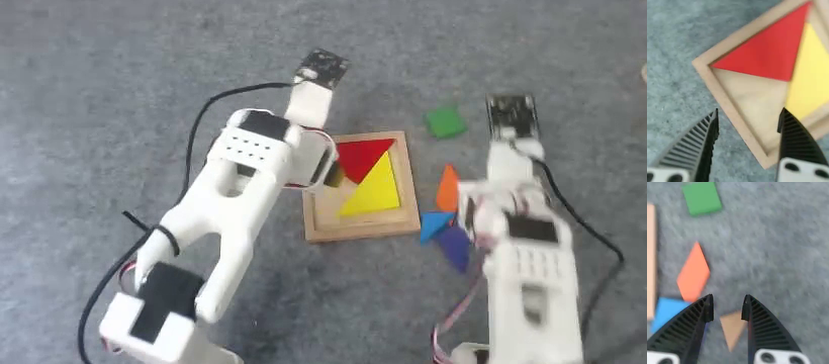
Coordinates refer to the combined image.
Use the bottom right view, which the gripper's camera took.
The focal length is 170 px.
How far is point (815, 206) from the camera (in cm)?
20.8
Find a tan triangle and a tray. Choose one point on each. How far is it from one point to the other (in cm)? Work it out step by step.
Tan triangle: at (731, 329), depth ~ 17.0 cm
Tray: at (648, 257), depth ~ 17.3 cm
Difference in the image plane ~ 11.0 cm
Depth difference = 17.3 - 17.0 = 0.3 cm
Total distance = sqrt(difference in the image plane**2 + depth difference**2) = sqrt(11.0**2 + 0.3**2) = 11.0 cm
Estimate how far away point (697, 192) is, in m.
0.188
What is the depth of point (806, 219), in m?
0.204
